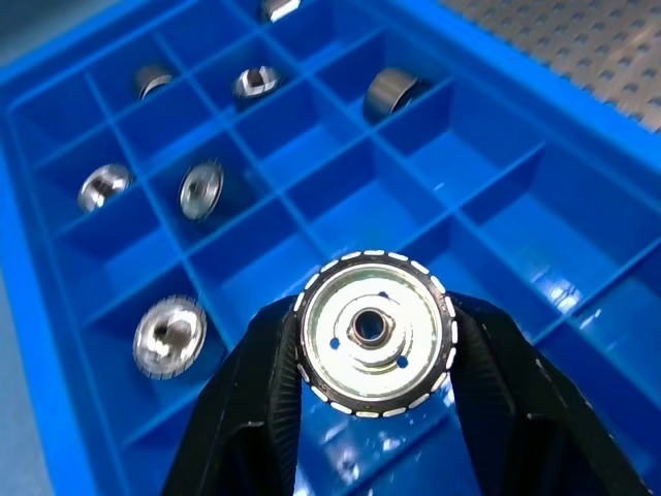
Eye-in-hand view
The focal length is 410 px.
<question>How much is the width of the shiny ribbed metal roller located at (375, 315)?
A. 1.4 in B. 0.9 in</question>
<answer>A.</answer>
<question>how far away is the shiny ribbed metal roller located at (375, 315) from the camera in this shot
A. 6.8 in B. 3.7 in</question>
<answer>B.</answer>
